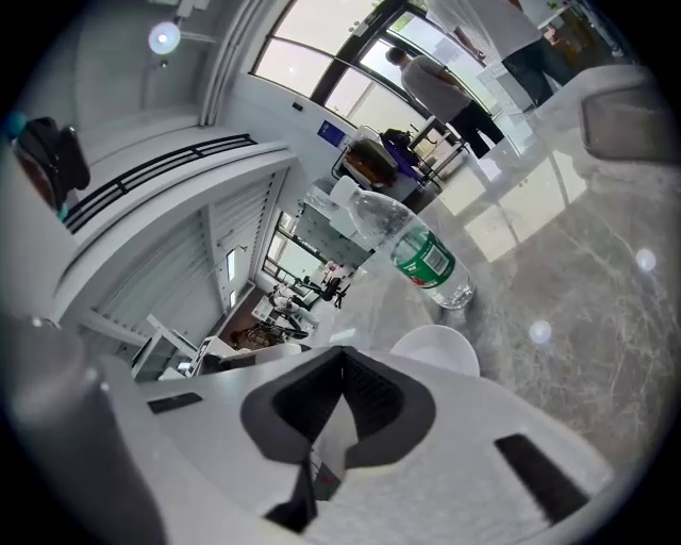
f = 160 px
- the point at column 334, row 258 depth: 12.6 ft
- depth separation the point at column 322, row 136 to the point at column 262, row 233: 6.5 ft
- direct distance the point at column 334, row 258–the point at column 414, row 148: 9.1 ft
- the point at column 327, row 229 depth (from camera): 11.1 ft
